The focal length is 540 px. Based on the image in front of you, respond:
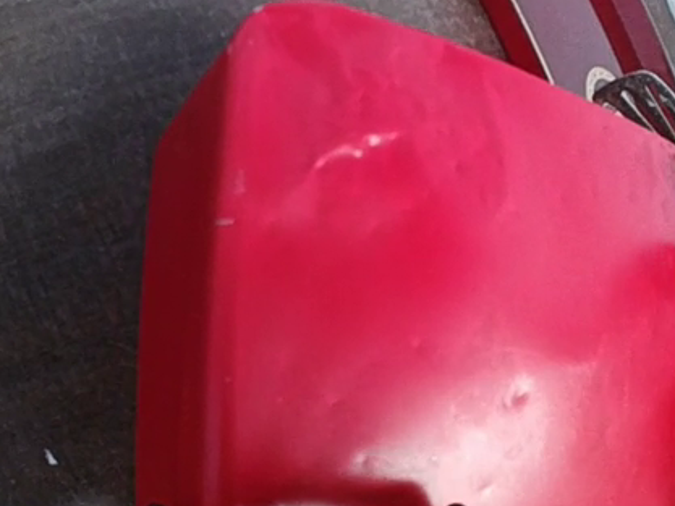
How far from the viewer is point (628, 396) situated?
0.439ft

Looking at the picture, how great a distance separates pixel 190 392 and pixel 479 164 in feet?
0.243

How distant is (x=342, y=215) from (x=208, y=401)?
3.8 centimetres

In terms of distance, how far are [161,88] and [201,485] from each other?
116 mm

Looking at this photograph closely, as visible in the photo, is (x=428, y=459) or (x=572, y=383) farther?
(x=572, y=383)

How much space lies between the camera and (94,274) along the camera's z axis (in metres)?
0.133

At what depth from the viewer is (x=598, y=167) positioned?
5.47 inches

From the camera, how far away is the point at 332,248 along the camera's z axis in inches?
3.61

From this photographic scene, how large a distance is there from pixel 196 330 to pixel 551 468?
0.284ft

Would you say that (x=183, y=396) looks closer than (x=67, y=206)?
Yes

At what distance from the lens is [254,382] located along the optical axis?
3.20 inches

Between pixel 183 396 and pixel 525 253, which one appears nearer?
pixel 183 396

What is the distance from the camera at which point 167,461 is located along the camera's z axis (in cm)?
9.0

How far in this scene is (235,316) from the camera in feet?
0.268

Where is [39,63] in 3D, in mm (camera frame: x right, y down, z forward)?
(-83, -54, 131)

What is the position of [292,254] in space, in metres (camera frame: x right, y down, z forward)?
(-0.007, 0.000, 0.088)

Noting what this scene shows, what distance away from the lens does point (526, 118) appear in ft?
0.410
